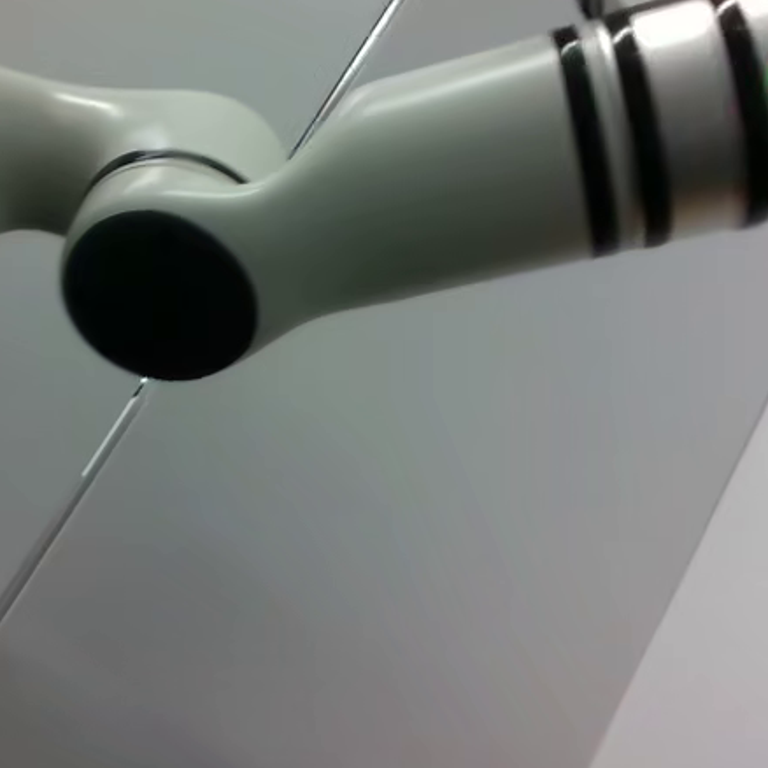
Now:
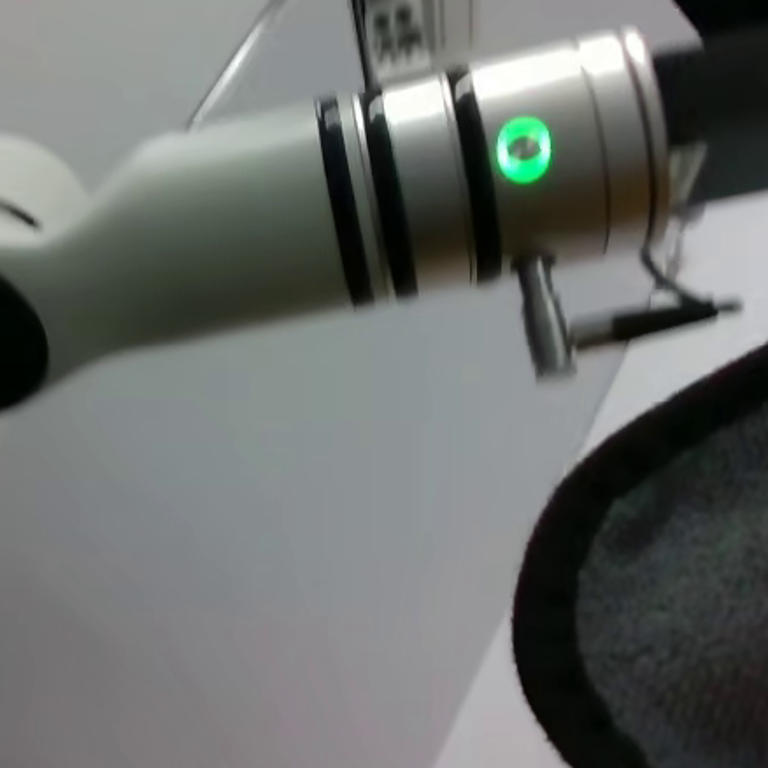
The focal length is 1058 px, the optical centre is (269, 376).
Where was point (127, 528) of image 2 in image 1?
[278, 495]
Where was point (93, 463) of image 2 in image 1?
[245, 429]
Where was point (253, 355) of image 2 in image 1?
[405, 319]
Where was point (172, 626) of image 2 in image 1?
[325, 595]
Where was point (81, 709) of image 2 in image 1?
[235, 675]
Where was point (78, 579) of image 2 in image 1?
[230, 545]
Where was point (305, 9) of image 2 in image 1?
out of view
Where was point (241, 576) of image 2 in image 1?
[393, 546]
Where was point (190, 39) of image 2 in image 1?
out of view
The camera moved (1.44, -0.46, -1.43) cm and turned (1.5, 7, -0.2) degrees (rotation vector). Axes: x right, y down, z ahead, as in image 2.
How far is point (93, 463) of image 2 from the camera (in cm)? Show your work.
Same point in image 1: (245, 429)
Lens distortion: small
Corrected for the turn = (245, 429) rotated by (-1.5, -7, 0.2) degrees = (114, 457)
Parallax in x = 114 − 93 = 21 px
Pixels from centre = 114 − 269 = -155 px
Depth = (focal length × move right − pixels from centre × move ahead) / parallax = (1058 × 1.44 − (-155) × (-1.43)) / 21 = (1523.52 − 221.65) / 21 = 1301.87 / 21 = 62.0 cm
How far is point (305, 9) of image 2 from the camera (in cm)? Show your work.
Same point in image 1: out of view, so can't triangulate
Estimated depth ≈ 71.7 cm
